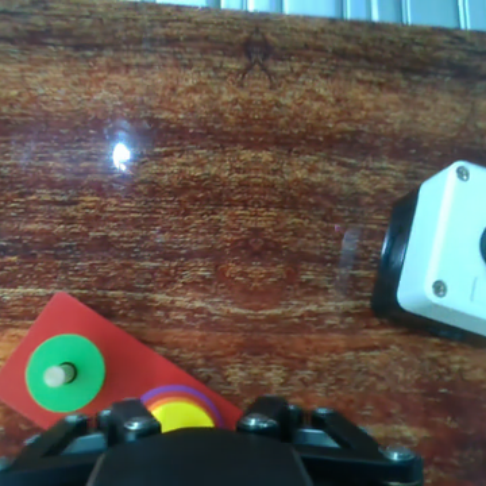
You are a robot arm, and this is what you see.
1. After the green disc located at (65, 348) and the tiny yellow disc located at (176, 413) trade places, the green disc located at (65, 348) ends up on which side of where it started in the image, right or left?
right
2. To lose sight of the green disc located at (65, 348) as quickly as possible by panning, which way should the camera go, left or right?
right
